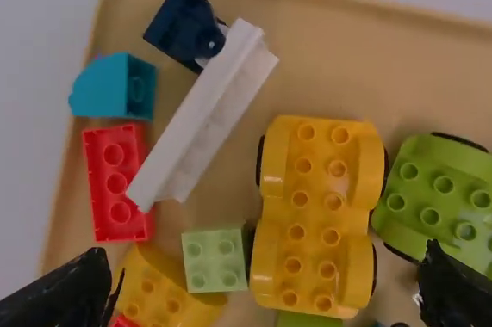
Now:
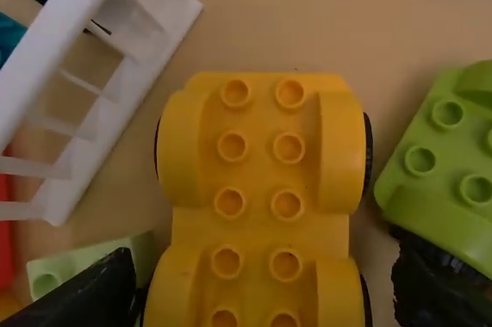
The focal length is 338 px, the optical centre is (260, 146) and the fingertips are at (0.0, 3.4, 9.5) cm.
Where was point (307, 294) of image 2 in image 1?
[341, 254]
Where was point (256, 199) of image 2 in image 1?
[315, 198]
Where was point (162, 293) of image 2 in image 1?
[259, 248]
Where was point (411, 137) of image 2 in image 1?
[390, 184]
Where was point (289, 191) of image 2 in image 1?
[335, 195]
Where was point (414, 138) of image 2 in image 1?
[392, 185]
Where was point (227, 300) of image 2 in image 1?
[295, 253]
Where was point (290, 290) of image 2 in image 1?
[332, 251]
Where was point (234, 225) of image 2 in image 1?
[302, 212]
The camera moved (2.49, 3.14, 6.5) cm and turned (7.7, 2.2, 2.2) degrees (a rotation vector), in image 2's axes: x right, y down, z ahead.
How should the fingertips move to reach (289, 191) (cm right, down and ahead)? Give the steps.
Same point in image 1: (335, 195)
Lens distortion: small
Without the rotation = (335, 195) rotated by (-7.7, -2.2, -2.2) degrees = (326, 239)
Shift in y = 239 - 191 = 48 px
Pixels from centre = 239 - 146 = 93 px
Depth = (focal length * move down - pixels from centre * move ahead) / shift = (338 * 3.14 - 93 * 6.5) / 48 = (1061.32 - 604.5) / 48 = 456.82 / 48 = 9.5 cm
Right of the camera = (x - centre x) * depth / focal length = (289 - 260) * 9.5 / 338 = 0.8 cm
Down from the camera = (y - centre y) * depth / focal length = (191 - 146) * 9.5 / 338 = 1.3 cm
From the fingertips = (right, down, depth) - fingertips = (0.8, 1.3, 9.5) - (0.0, 3.4, 9.5) = (0.8, -2.1, 0.0) cm
Is that point where the fingertips would close? no
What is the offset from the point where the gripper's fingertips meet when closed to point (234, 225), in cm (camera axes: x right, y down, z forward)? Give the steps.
Same point in image 1: (302, 212)
Lens distortion: small
Without the rotation = (302, 212) rotated by (-7.7, -2.2, -2.2) degrees = (294, 259)
Shift in x = 294 - 234 = 60 px
Pixels from centre = 294 - 260 = 34 px
Depth = (focal length * move right - pixels from centre * move ahead) / shift = (338 * 2.49 - 34 * 6.5) / 60 = (841.62 - 221) / 60 = 620.62 / 60 = 10.3 cm
Right of the camera = (x - centre x) * depth / focal length = (234 - 260) * 10.3 / 338 = -0.8 cm
Down from the camera = (y - centre y) * depth / focal length = (225 - 146) * 10.3 / 338 = 2.4 cm
From the fingertips = (right, down, depth) - fingertips = (-0.8, 2.4, 10.3) - (0.0, 3.4, 9.5) = (-0.8, -1.0, 0.8) cm
Is that point where the fingertips would close? maybe
